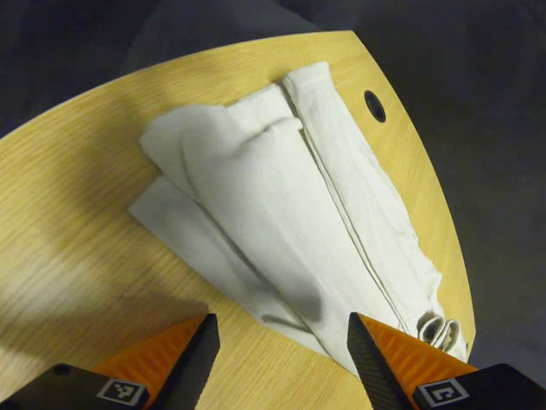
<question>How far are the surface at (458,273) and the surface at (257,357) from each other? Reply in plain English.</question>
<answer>About 548 millimeters apart.</answer>
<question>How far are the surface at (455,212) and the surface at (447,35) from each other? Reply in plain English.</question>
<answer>About 411 millimeters apart.</answer>
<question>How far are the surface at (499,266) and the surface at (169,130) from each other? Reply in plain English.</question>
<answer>About 727 millimeters apart.</answer>
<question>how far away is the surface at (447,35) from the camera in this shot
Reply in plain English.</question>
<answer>Approximately 293 millimeters.</answer>
